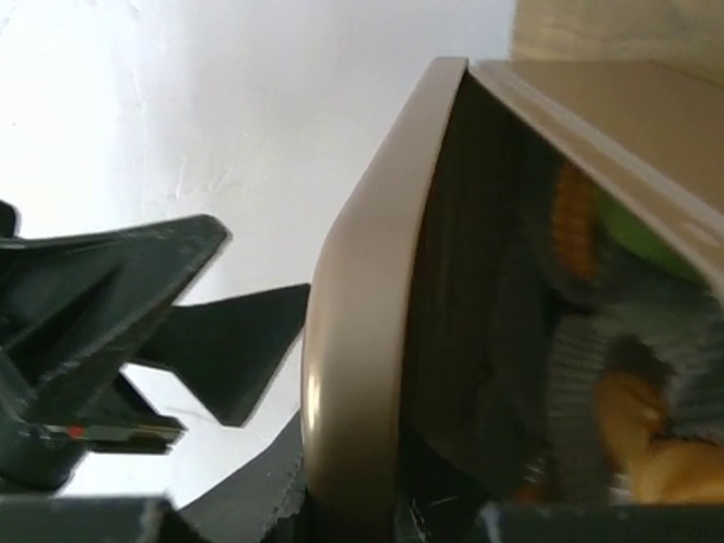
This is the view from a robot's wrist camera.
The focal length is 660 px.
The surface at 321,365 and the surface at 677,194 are 6.7 cm apart.
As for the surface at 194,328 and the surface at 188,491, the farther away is the surface at 188,491.
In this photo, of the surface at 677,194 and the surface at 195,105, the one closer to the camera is the surface at 677,194.
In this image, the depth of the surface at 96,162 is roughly 43.7 cm.
